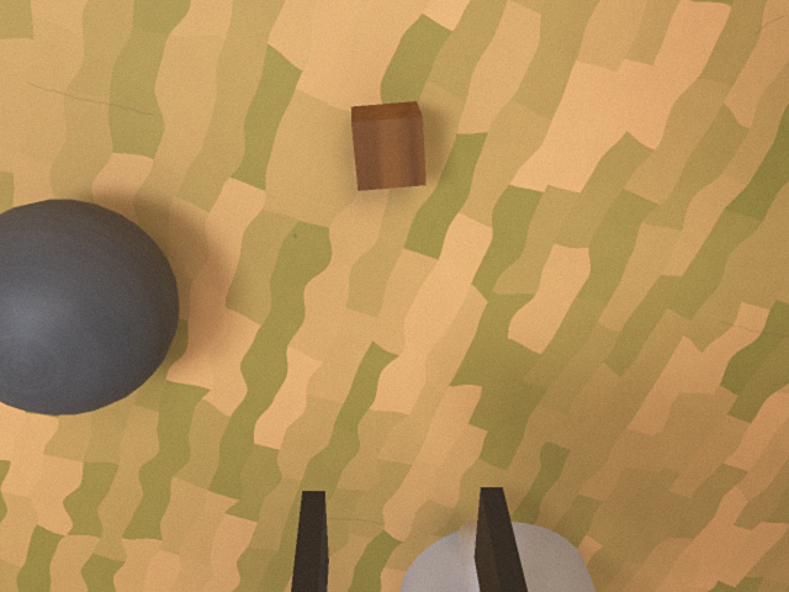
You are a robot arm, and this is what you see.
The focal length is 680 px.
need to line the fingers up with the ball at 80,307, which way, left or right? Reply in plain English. The ball at 80,307 lies to the gripper's left.
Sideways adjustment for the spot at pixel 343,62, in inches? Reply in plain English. In the left-right direction, the spot at pixel 343,62 is displaced from the claw by 0.5 inches to the left.
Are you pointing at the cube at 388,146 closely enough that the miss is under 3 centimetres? no
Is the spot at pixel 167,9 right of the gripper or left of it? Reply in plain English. With the gripper as reference, the spot at pixel 167,9 sits to the left.
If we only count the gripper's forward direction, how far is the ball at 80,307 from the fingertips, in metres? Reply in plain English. For the fingertips to be even with the ball at 80,307, the arm must advance 0.047 metres.
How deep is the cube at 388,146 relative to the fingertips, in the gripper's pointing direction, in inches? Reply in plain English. The gripper's remaining advance to be level with the cube at 388,146 is 3.2 inches.
